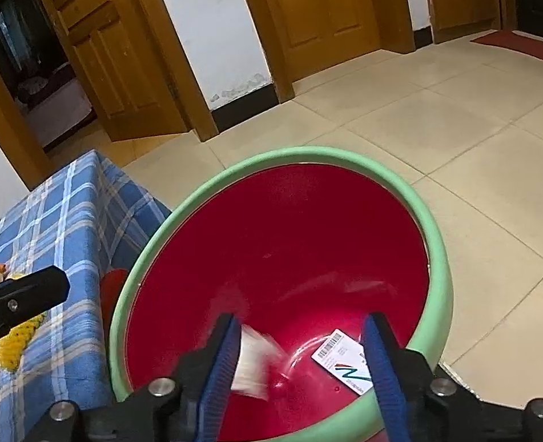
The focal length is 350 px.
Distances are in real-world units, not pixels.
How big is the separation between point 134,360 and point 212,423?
0.609 feet

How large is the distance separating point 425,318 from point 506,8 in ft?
9.360

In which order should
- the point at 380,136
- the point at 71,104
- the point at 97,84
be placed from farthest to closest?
the point at 71,104 → the point at 97,84 → the point at 380,136

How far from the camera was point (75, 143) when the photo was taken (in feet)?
8.898

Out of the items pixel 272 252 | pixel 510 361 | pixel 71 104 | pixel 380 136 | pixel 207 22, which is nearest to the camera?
pixel 272 252

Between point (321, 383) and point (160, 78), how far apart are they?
1742mm

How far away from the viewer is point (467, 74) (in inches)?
58.95

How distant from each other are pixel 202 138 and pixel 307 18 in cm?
92.6

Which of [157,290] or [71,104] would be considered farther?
[71,104]

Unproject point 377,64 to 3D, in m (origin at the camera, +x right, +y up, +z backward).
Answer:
(0.605, 0.928, -1.855)

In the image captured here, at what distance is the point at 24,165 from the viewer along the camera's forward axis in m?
1.368

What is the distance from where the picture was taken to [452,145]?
1.113 m

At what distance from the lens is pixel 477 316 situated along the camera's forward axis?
654mm

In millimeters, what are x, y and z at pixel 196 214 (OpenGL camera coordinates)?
(-69, 6, -314)

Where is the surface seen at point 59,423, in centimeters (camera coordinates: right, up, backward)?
(-5.0, -4.5, -6.0)

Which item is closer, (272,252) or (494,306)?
(272,252)

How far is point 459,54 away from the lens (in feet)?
5.628

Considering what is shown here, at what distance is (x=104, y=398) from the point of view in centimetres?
17.1

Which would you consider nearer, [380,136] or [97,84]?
[380,136]

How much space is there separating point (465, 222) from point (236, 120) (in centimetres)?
123.7

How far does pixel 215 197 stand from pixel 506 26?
2.818m

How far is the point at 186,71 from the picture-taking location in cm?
149.4

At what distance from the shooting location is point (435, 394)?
0.225ft
